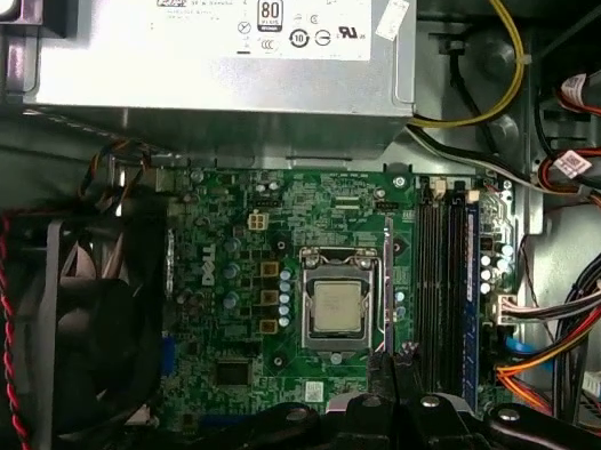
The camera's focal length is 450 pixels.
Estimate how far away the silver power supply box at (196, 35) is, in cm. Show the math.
True span ≈ 11.7 cm
Opposite edges: (72, 35), (414, 35)
Span in pixels = 414 - 72 = 342 px
Depth = focal length * true span / span in pixels = 450 * 11.7 / 342 = 15.4 cm
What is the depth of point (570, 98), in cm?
25.2
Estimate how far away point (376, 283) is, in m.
0.292
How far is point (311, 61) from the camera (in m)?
0.157
